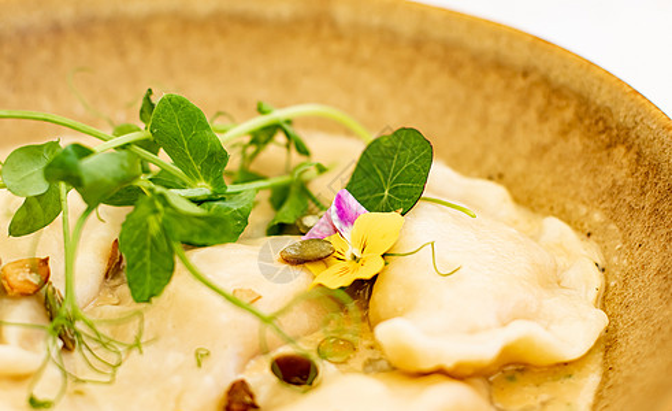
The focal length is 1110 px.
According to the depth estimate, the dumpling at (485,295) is 23.9 cm from the camera.
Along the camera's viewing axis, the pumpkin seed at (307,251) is 25.0 cm out.
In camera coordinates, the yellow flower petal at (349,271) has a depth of 24.6 cm.
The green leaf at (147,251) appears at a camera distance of 22.9 cm.
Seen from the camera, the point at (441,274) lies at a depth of 24.2 cm.
